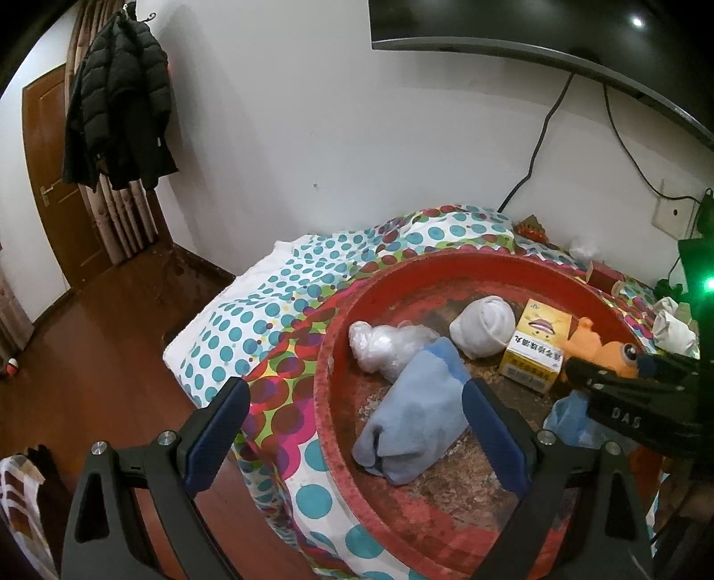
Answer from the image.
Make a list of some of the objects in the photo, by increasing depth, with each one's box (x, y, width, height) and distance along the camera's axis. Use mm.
blue cloth: [353, 337, 118, 148]; 141 mm
yellow medicine box: [499, 299, 73, 94]; 180 mm
clear plastic bag: [349, 321, 91, 62]; 192 mm
white rolled sock: [449, 296, 66, 63]; 199 mm
round red tray: [315, 250, 322, 330]; 295 mm
clear plastic bag: [569, 236, 30, 31]; 323 mm
polka dot tablecloth: [177, 206, 477, 374]; 398 mm

